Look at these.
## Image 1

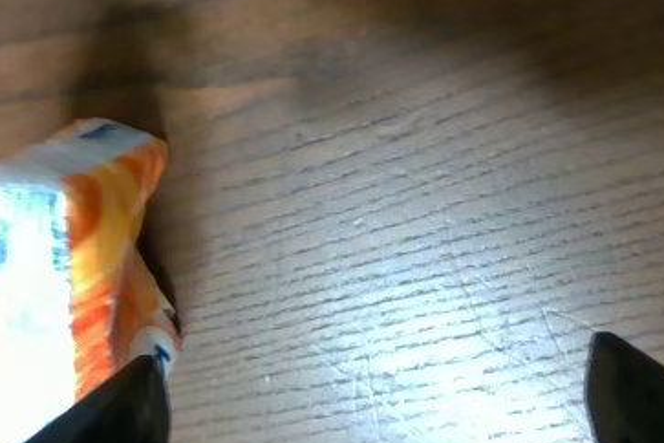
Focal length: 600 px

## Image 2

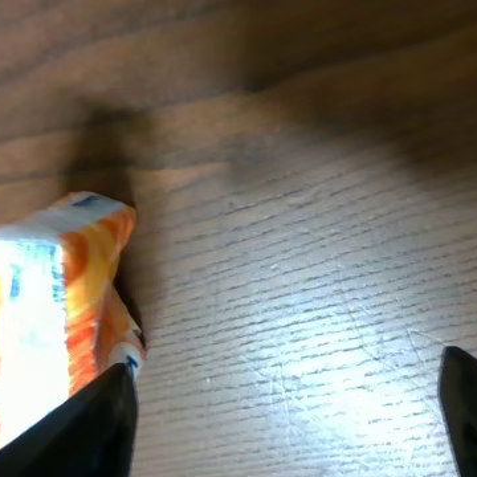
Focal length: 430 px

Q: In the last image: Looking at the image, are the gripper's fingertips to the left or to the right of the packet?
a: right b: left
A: a
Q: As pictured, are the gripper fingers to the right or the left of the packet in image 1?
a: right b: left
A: a
